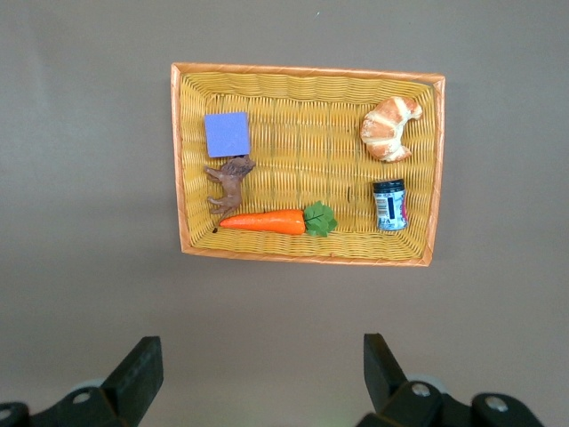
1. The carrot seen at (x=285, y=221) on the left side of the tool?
No.
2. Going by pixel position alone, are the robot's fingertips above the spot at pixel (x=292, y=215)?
No.
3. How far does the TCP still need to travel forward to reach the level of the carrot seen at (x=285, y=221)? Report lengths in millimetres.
394
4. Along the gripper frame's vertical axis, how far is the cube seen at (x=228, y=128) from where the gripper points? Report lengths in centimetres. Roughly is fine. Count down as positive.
-14
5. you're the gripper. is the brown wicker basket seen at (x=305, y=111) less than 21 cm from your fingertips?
No.
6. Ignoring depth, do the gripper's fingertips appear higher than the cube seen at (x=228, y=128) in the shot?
No.
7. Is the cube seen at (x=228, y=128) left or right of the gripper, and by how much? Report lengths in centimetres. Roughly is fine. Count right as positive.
-7
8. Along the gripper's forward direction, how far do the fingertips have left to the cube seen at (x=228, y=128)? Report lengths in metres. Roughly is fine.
0.35
